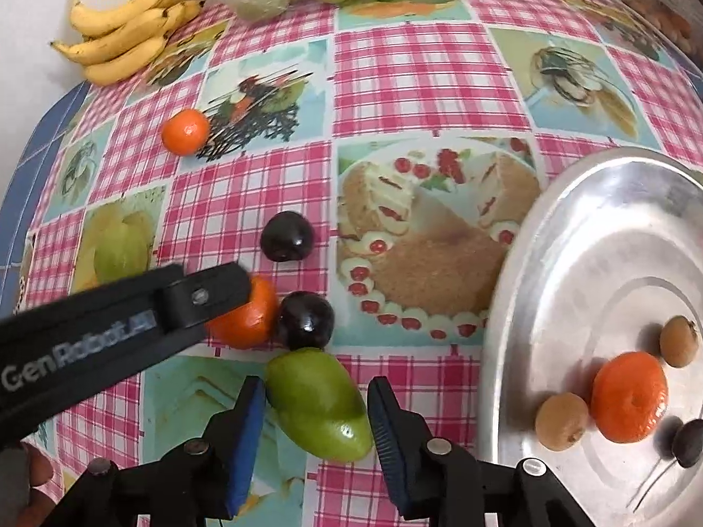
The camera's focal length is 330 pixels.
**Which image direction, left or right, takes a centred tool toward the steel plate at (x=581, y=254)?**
right

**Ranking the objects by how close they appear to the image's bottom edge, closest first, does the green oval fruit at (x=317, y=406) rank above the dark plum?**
yes

